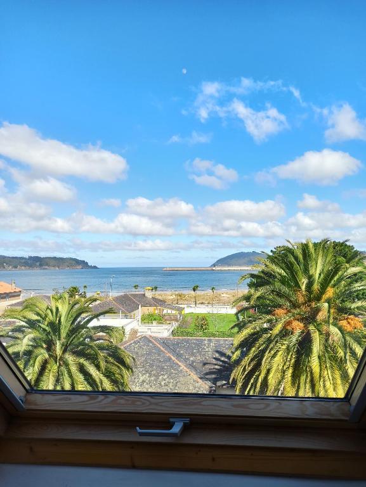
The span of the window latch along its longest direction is 120 mm.
